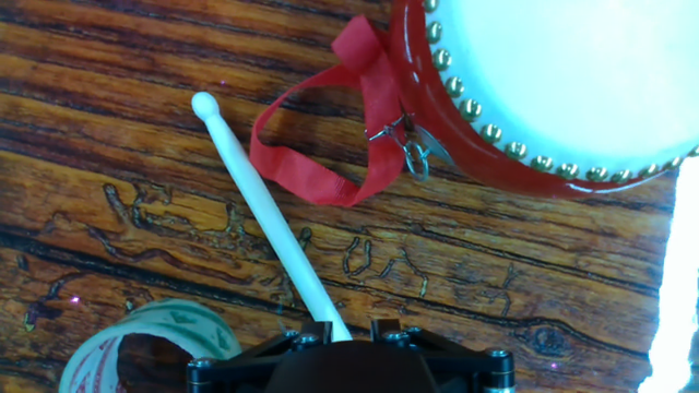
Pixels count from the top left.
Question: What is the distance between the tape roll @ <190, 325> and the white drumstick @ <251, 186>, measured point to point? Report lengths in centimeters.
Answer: 9.1

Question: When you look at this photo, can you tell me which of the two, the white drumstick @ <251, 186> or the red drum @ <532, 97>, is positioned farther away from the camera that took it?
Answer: white drumstick

